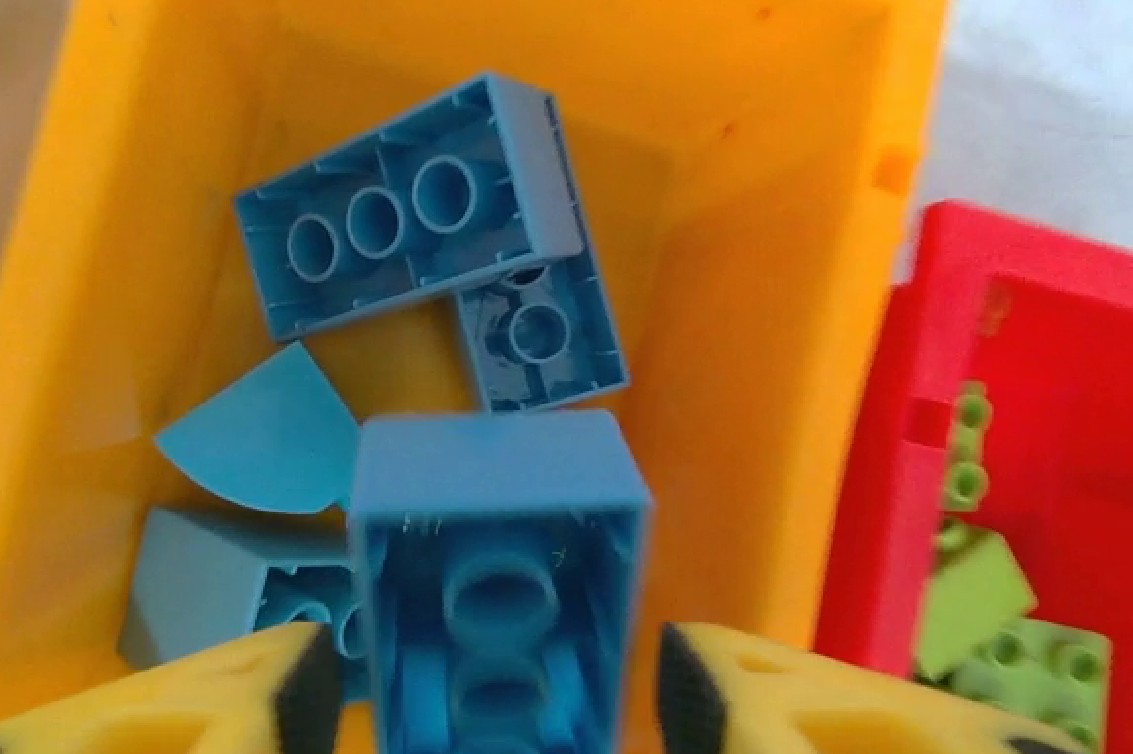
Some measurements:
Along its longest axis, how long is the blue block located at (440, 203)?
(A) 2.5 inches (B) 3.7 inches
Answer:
A
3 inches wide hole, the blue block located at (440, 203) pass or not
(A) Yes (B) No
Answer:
A
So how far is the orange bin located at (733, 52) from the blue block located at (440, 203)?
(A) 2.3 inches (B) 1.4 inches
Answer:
A
